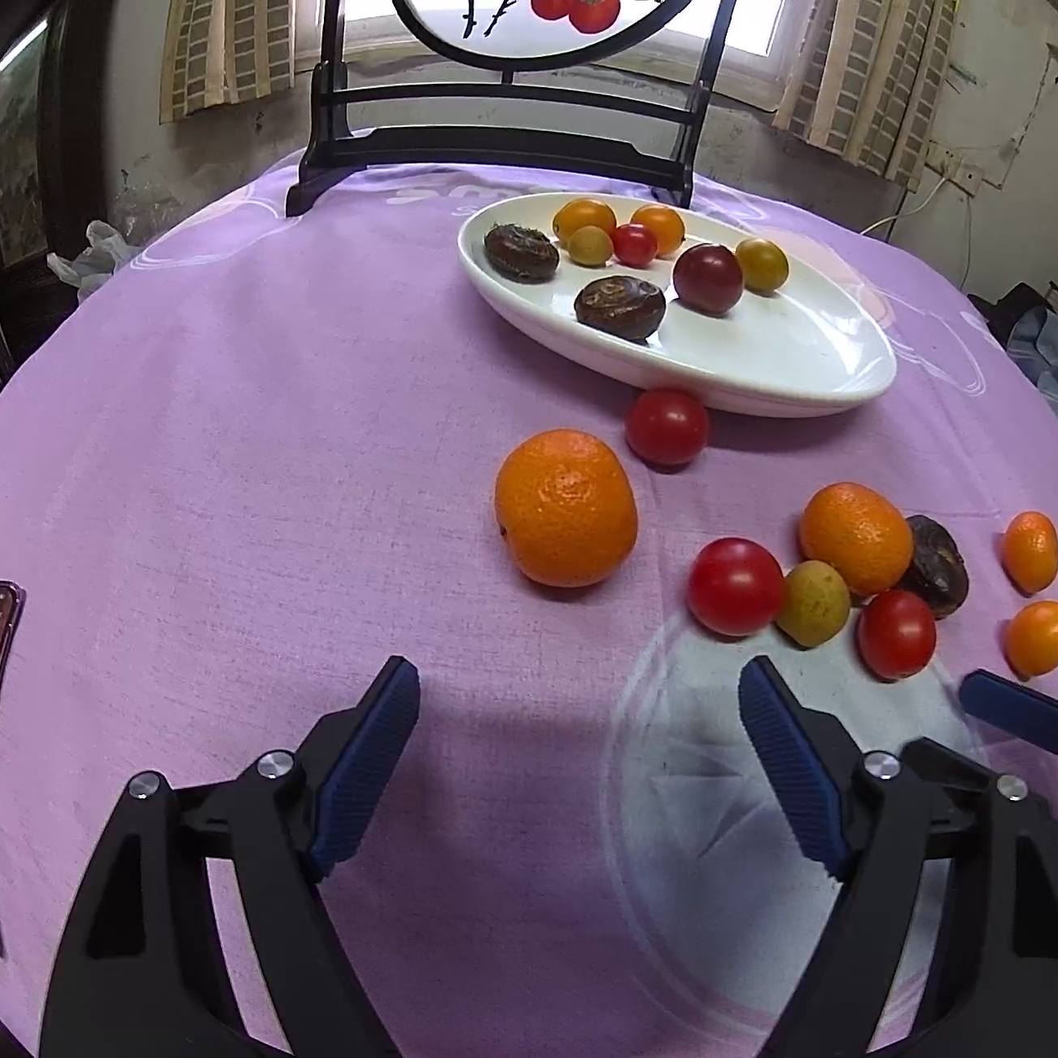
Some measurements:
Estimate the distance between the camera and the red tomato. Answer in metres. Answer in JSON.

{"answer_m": 0.177}

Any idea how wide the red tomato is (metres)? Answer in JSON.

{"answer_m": 0.031}

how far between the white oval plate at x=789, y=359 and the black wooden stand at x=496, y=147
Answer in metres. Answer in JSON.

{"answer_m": 0.340}

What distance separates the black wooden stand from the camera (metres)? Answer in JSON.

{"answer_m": 0.356}

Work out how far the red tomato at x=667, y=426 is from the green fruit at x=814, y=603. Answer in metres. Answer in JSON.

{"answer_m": 0.081}

